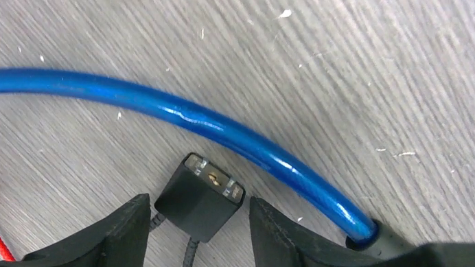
- the little black lock at pixel (201,195) left/right from fingers (centimetres; positive means left): -0.2
